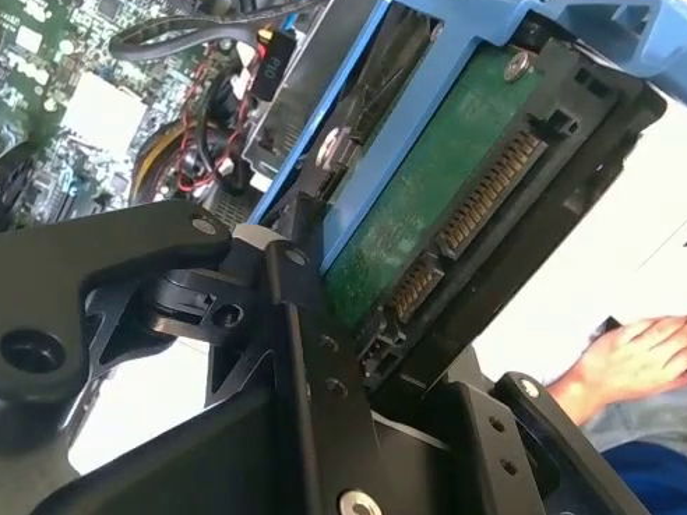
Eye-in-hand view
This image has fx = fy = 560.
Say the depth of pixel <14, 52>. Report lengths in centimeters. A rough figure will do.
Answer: 35 cm.
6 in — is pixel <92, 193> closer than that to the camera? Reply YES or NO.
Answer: NO.
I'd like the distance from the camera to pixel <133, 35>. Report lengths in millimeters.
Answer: 207 mm.
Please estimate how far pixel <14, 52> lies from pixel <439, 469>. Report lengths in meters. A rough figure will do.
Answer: 0.39 m.
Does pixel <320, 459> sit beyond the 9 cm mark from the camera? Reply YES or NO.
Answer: NO.
